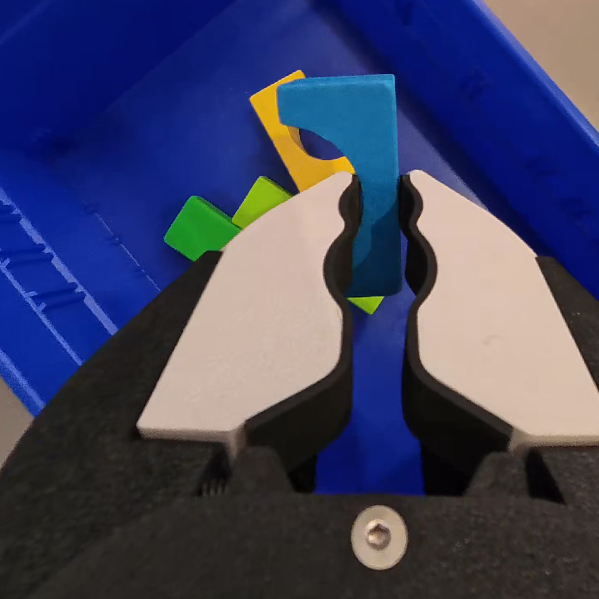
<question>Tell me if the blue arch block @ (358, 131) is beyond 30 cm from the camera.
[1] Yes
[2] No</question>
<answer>[2] No</answer>
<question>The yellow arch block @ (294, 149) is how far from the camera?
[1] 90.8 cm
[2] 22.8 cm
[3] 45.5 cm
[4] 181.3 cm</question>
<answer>[2] 22.8 cm</answer>
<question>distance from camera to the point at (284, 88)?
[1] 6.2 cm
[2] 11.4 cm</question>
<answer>[2] 11.4 cm</answer>
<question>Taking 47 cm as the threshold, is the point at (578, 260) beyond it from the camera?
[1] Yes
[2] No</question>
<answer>[2] No</answer>
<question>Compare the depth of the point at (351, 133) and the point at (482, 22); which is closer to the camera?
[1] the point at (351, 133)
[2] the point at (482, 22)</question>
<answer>[1] the point at (351, 133)</answer>
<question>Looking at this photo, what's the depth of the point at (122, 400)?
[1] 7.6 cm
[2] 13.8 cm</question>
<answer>[1] 7.6 cm</answer>
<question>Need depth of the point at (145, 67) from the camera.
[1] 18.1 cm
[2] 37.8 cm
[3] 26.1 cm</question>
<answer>[3] 26.1 cm</answer>
